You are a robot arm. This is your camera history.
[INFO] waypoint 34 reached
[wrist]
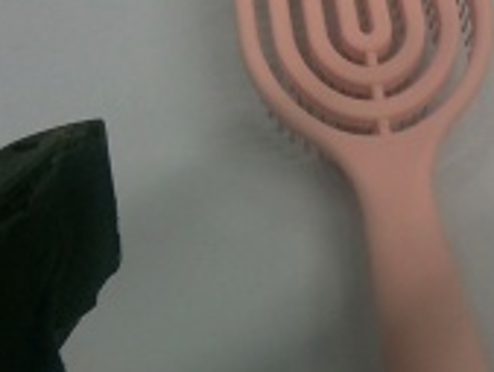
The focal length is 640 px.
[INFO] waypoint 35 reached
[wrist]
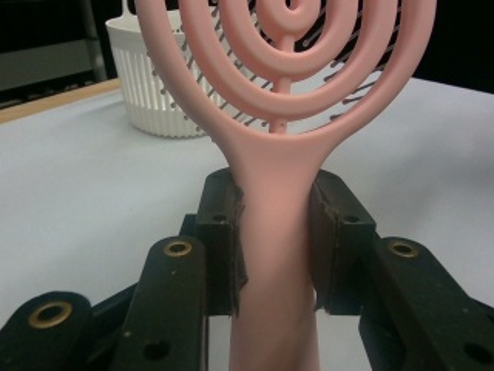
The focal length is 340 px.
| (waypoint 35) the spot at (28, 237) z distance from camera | 0.222 metres |
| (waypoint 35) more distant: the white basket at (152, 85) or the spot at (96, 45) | the spot at (96, 45) |
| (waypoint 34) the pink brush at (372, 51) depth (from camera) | 0.175 metres |
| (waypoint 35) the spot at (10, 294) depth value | 0.185 metres |
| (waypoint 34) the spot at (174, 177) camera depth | 0.205 metres |
